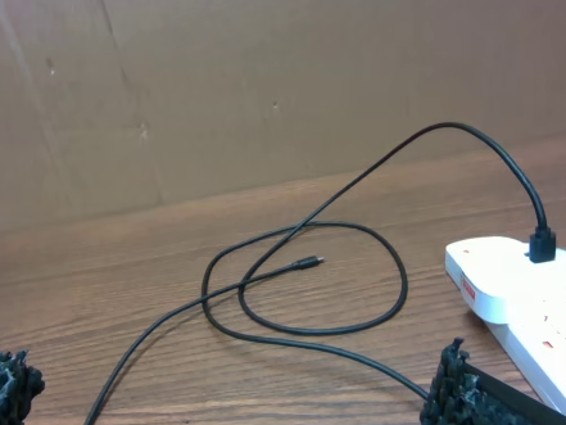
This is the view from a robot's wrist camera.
fingertips to the black plug seen at (542, 239), forward component along the gripper's pointing direction only? I need it in m. Answer in a sentence.
Looking down the gripper's axis, the fingertips are behind the black plug seen at (542, 239) by 0.169 m.

Where does the black plug seen at (542, 239) sit laterally compared with the fingertips? I need it in m. Answer in a sentence.
The side-to-side move that centers the gripper on the black plug seen at (542, 239) is 0.200 m right.

